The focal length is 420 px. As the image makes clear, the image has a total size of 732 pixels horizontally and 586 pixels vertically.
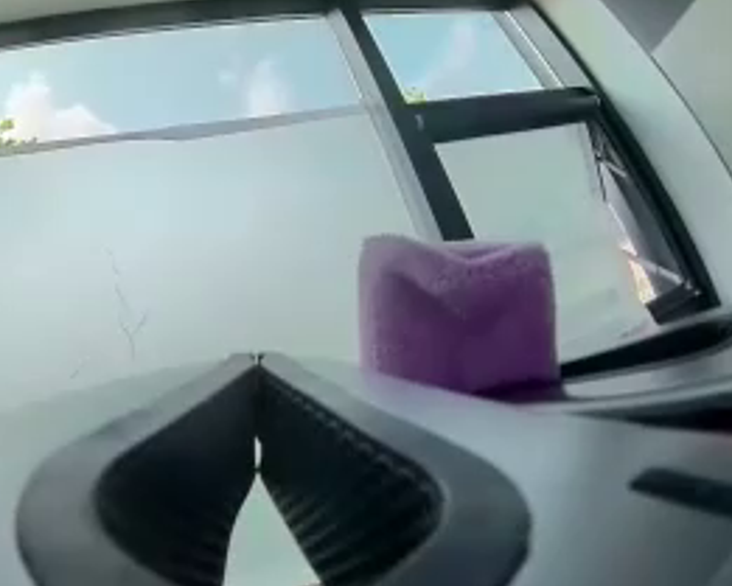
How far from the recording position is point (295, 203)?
3.708 ft

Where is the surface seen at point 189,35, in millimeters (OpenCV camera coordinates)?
(-594, -880, 1183)

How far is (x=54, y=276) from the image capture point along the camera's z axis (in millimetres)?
897

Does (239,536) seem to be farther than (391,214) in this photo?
No

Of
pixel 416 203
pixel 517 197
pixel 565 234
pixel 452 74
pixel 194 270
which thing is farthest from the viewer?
pixel 452 74

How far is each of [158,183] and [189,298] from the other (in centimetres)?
33.7

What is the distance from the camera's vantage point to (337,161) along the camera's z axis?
1.20 meters

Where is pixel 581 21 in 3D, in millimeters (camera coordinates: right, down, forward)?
(934, -995, 1443)

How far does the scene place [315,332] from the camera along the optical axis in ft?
3.49

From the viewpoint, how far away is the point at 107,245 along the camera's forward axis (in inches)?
37.56

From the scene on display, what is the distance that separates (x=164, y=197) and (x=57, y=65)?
678 millimetres

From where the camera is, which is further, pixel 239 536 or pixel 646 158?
pixel 646 158

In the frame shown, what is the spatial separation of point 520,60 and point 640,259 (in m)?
0.93

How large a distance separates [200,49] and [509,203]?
3.746ft

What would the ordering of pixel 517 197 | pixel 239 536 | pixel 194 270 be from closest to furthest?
1. pixel 239 536
2. pixel 194 270
3. pixel 517 197

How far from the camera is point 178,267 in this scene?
99.9 cm

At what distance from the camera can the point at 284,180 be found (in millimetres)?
1138

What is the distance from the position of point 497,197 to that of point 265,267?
2.444 ft

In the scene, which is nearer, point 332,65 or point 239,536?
point 239,536

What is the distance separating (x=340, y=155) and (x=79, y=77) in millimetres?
911

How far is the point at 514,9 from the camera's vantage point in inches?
66.31

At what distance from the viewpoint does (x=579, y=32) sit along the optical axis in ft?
4.85

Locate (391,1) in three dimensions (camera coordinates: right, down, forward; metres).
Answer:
(0.160, -1.144, 1.453)
